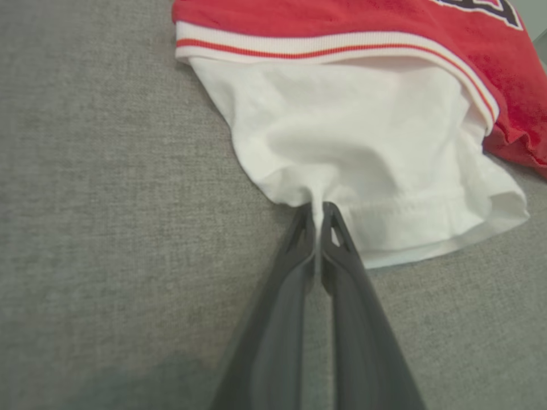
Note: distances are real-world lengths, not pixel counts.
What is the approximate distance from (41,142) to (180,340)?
7.4cm

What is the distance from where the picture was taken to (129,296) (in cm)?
8.3

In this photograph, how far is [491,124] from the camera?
0.136 meters

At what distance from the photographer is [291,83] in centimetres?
11.8

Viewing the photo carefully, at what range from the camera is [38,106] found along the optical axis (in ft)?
0.317

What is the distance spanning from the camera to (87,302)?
0.263 feet

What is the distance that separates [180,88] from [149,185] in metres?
0.045

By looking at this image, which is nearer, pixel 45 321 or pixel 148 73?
pixel 45 321

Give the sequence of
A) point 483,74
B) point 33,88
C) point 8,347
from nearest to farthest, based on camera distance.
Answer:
1. point 8,347
2. point 33,88
3. point 483,74

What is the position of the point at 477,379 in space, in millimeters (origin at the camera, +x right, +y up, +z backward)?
(82, -71, -102)

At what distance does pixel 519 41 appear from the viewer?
140 mm

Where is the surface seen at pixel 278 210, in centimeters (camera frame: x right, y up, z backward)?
(0.2, -0.2, -10.7)

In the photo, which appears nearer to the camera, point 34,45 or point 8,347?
point 8,347

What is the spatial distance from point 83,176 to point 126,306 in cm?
4.2

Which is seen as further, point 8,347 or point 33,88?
point 33,88

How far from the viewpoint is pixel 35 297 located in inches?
3.05

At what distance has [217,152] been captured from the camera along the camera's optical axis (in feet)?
0.359

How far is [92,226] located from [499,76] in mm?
208

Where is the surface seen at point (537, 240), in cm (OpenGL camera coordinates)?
(15.7, -2.2, -14.5)

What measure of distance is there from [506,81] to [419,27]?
0.071m

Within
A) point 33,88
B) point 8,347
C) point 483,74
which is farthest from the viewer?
point 483,74

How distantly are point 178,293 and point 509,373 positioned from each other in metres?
0.140

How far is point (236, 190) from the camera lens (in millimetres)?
105
